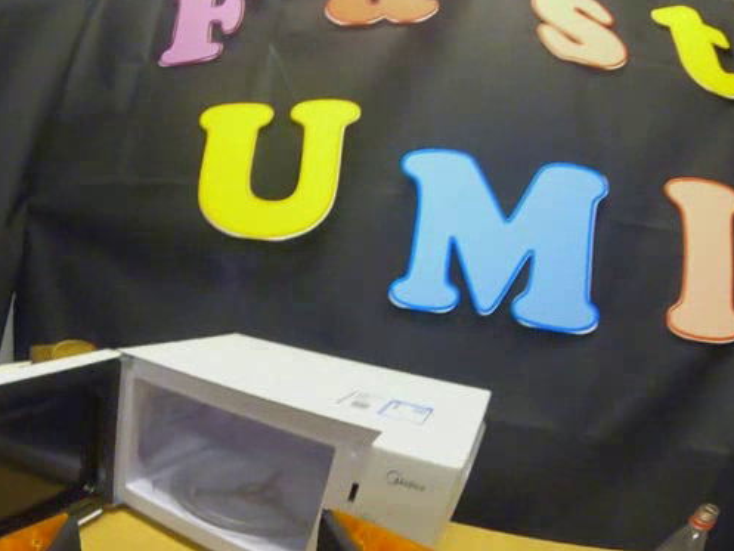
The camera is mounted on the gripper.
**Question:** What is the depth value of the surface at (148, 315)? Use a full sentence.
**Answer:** The surface at (148, 315) is at a depth of 91.0 centimeters.

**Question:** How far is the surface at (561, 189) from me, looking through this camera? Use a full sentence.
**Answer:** In camera coordinates, the surface at (561, 189) has a depth of 73.2 centimeters.

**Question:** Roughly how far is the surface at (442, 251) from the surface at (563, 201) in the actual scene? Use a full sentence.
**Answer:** Going straight from the surface at (442, 251) to the surface at (563, 201) covers 23.1 centimeters.

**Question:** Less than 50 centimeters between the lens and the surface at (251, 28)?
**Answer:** No.

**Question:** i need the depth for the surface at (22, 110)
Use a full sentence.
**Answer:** Seen from the camera, the surface at (22, 110) lies at a depth of 98.5 centimeters.

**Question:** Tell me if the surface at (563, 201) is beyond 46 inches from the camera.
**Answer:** No.

